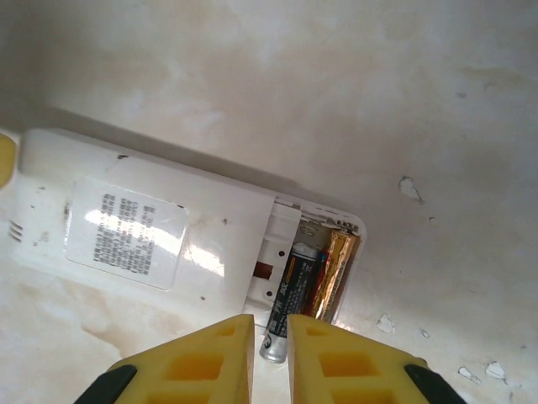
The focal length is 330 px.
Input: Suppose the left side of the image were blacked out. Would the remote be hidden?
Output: yes
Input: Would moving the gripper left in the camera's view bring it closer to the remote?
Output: yes
